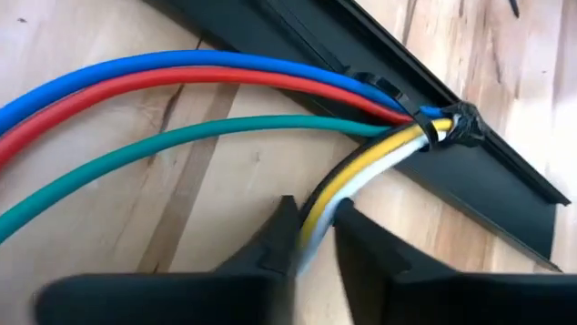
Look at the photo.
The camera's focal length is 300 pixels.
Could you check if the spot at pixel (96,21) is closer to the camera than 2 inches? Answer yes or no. No.
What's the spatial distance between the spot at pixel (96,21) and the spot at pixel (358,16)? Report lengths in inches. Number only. 3.5
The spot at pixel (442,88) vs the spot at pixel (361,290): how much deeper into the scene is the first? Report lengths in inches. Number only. 2.7
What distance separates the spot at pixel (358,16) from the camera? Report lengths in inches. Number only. 4.5
